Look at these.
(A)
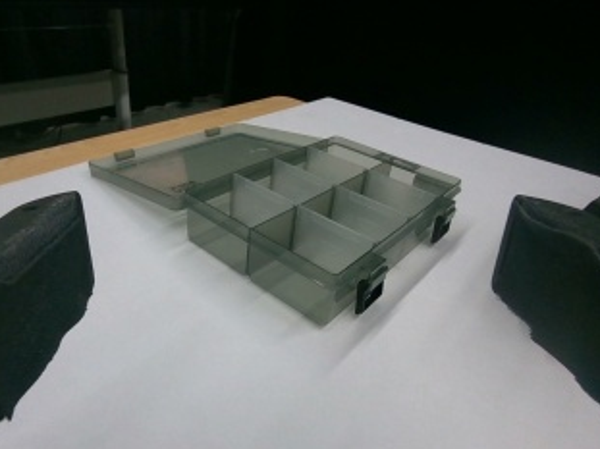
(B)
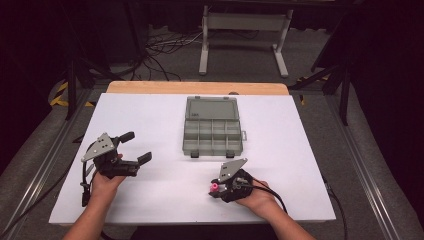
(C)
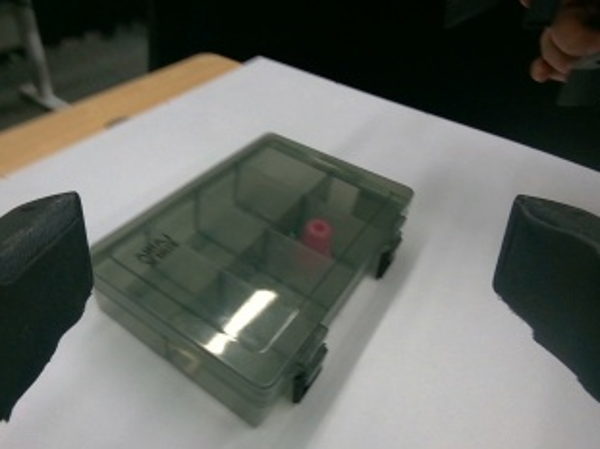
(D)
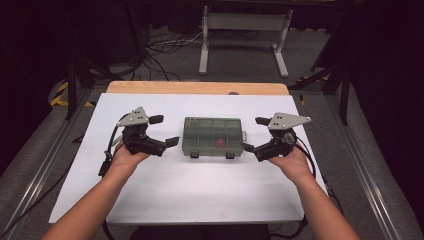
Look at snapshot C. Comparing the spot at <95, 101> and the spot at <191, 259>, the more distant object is the spot at <95, 101>.
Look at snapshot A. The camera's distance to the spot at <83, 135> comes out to 193 centimeters.
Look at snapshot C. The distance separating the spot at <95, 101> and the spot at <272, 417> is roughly 44 centimeters.
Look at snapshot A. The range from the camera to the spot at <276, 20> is 142 centimeters.
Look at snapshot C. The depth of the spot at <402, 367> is 26 centimeters.
